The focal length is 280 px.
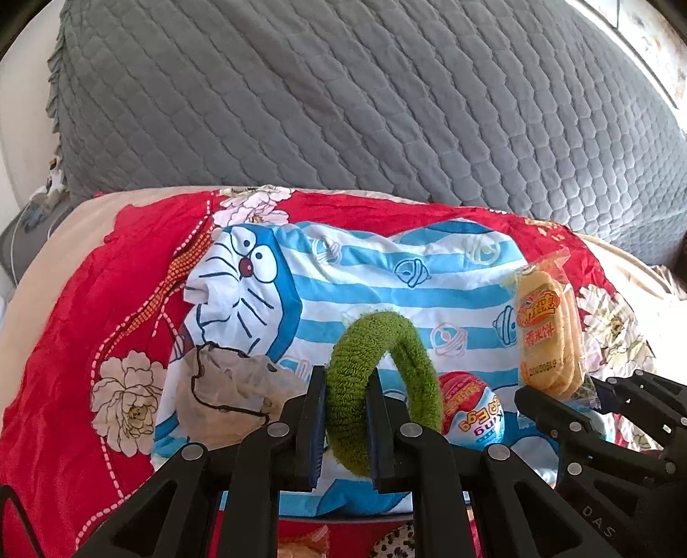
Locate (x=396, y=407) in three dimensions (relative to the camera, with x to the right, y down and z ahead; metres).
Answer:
(0.018, 0.044, 0.090)

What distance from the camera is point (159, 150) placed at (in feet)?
1.276

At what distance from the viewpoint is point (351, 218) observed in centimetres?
35.8

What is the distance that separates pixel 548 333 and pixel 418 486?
0.408 ft

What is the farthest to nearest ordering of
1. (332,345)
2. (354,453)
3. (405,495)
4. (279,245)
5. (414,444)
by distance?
(279,245) → (332,345) → (405,495) → (354,453) → (414,444)

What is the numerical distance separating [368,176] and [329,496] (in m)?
0.444

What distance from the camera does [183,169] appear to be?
41.8cm

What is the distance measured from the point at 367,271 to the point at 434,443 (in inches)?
8.27

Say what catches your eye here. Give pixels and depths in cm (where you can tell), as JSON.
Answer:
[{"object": "packet", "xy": [547, 327], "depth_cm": 13.0}, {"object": "big grey quilted cushion", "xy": [352, 102], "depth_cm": 37.8}, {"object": "leopard-print scrunchie", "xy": [393, 551]}, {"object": "green fuzzy hair ring", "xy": [384, 382]}, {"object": "blue-and-white striped Doraemon cloth", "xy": [375, 281], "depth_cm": 27.3}, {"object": "beige pouch", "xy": [228, 391], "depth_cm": 14.3}]

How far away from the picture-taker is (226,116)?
0.377m

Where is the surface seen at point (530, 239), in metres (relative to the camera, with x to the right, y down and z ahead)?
(0.276, -0.065, 0.352)

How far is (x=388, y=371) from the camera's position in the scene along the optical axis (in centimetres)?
21.3

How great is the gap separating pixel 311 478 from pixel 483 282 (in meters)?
0.248

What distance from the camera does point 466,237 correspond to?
260mm

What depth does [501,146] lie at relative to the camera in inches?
16.30

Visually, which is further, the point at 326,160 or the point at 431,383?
the point at 326,160

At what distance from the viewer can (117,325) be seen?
20.9cm

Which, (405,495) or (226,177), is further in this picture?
(226,177)
